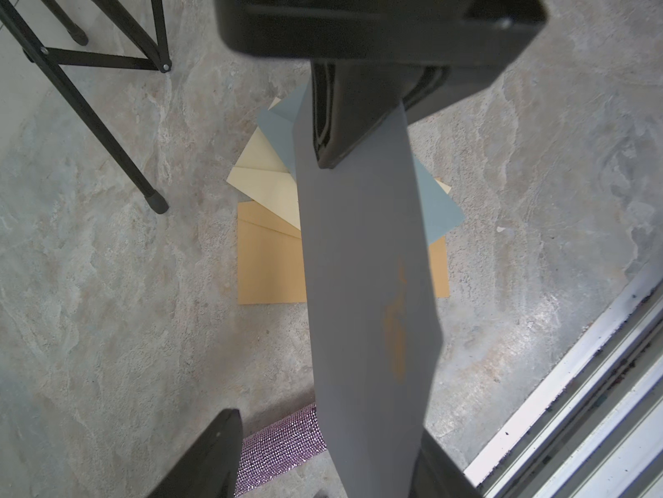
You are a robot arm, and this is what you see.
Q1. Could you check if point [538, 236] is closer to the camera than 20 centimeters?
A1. nope

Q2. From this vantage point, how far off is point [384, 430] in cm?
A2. 8.1

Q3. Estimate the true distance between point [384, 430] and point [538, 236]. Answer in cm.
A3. 25.1

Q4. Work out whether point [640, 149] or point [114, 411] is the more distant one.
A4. point [114, 411]

